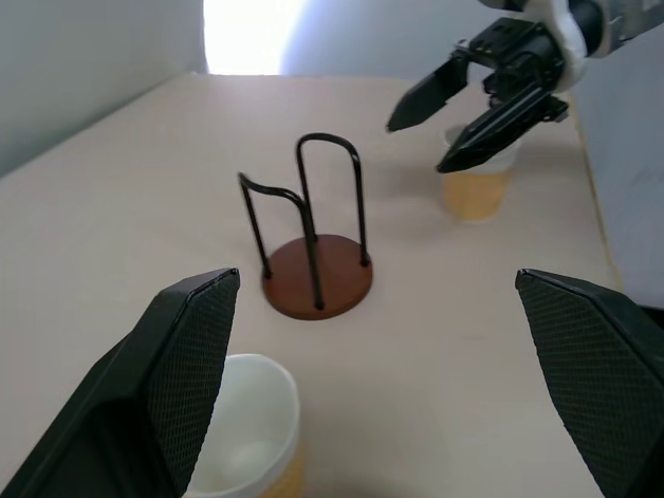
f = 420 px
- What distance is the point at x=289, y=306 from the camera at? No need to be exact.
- 36cm.
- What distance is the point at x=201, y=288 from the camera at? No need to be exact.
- 8cm.
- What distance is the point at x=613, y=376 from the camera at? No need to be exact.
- 7cm.
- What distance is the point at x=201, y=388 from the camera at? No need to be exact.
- 8cm.
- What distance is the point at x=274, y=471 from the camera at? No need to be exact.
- 18cm.
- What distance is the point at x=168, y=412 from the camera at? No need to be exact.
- 6cm.
